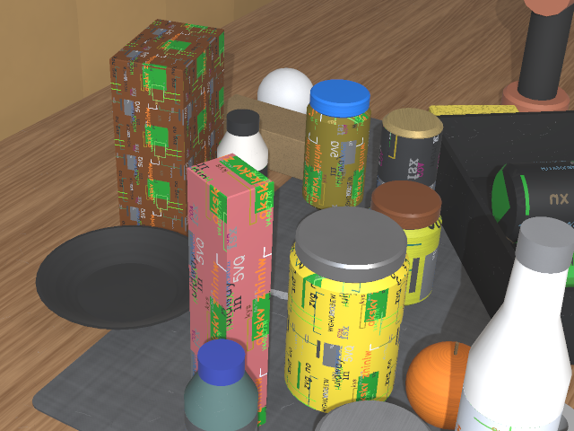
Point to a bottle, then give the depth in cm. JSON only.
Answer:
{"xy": [524, 340], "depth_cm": 53.8}

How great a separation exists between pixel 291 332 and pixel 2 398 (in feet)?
0.733

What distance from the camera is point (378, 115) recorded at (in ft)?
3.771

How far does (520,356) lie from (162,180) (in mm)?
430

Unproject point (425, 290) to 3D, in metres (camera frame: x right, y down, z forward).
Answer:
(0.119, 0.064, 0.830)

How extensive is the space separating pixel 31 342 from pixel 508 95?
24.85 inches

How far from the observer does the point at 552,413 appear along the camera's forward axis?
55.8 cm

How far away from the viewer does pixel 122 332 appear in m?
0.791

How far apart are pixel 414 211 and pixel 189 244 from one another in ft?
0.735

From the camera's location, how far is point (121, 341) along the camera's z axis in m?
0.782

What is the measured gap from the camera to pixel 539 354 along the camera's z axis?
0.539 metres

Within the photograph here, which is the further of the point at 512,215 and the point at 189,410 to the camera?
the point at 512,215

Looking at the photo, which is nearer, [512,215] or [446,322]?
[446,322]

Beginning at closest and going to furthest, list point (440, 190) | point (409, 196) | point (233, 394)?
point (233, 394)
point (409, 196)
point (440, 190)

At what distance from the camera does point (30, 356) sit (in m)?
0.765

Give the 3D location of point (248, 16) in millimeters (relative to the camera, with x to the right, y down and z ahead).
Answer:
(-55, -289, 1405)

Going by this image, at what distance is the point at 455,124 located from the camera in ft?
3.231

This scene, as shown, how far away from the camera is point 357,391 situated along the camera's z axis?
70.2 cm
